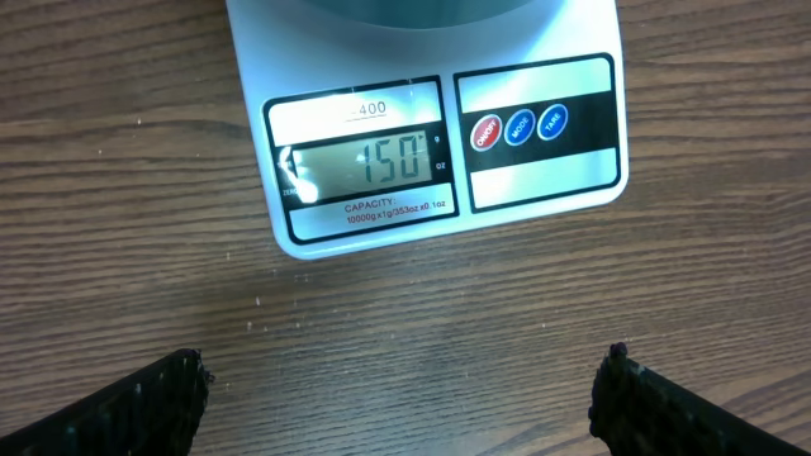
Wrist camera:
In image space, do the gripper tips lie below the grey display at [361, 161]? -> yes
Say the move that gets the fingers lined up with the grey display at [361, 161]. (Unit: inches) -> left 0.7 inches, then up 1.0 inches
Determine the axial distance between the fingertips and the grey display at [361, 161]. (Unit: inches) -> about 3.3 inches
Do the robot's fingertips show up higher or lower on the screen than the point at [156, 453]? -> higher
